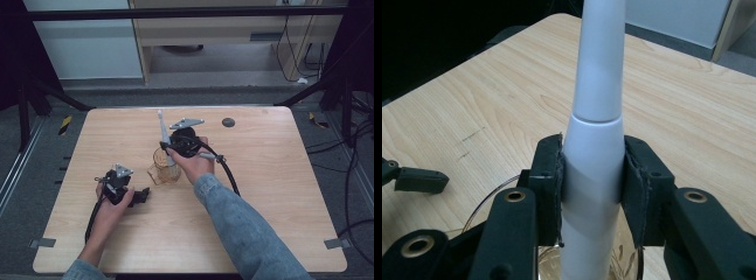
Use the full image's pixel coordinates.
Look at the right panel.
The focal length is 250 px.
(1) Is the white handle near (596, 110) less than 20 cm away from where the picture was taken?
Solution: Yes
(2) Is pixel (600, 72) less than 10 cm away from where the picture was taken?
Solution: Yes
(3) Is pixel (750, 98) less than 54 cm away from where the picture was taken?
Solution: Yes
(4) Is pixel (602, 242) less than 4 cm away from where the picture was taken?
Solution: No
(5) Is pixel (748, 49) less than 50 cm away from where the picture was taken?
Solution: No
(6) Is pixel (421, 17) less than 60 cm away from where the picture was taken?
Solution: No
